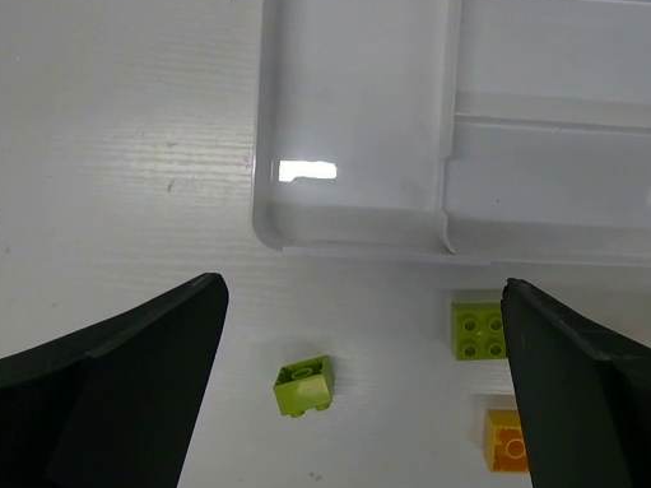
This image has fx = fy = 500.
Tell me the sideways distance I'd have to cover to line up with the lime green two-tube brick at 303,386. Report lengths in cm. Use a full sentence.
The left-right offset of the lime green two-tube brick at 303,386 with respect to the end effector is 3.8 centimetres to the left.
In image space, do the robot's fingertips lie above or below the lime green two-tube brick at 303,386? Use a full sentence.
The robot's fingertips appear above the lime green two-tube brick at 303,386 in the camera image.
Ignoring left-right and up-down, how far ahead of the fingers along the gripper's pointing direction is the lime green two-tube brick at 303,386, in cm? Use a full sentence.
Depth-wise, along the approach, the lime green two-tube brick at 303,386 lies in front of the fingers by 3.5 centimetres.
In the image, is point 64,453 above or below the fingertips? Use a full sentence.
In the image, point 64,453 is below the fingertips.
